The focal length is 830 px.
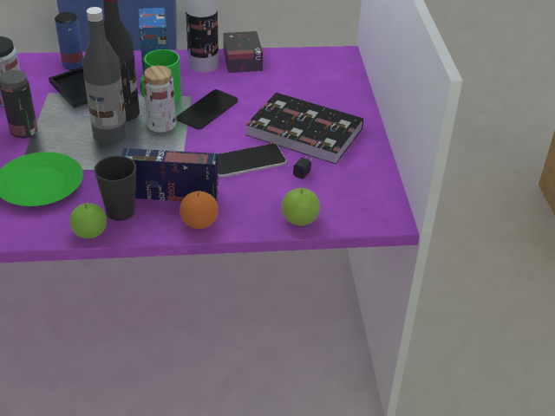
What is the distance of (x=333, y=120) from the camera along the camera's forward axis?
1847 mm

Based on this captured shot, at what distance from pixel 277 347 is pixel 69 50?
35.96 inches

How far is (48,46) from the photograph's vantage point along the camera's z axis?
10.831ft

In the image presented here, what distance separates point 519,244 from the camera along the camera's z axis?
8.164 feet

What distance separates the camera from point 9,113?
5.799 ft

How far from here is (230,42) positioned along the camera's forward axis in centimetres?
205.1

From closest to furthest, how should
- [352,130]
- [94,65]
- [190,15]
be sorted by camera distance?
[94,65], [352,130], [190,15]

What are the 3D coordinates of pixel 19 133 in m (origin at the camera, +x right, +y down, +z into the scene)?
(-0.562, -0.162, 1.798)

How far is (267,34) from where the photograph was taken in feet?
11.238

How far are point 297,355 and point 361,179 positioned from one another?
0.614m

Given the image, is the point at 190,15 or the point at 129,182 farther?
the point at 190,15

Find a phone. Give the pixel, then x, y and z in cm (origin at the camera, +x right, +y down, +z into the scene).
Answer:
(250, 160), at (-5.8, -10.1, 176.2)

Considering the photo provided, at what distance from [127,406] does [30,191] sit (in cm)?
63.2

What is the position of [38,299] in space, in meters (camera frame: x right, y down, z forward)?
(-0.656, 0.251, 2.266)

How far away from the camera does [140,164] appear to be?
161.0 cm

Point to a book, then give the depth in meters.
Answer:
(304, 127), 1.824 meters

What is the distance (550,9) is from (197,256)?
2.175 m

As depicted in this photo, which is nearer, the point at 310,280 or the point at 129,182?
the point at 129,182

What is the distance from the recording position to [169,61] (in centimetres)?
193.9
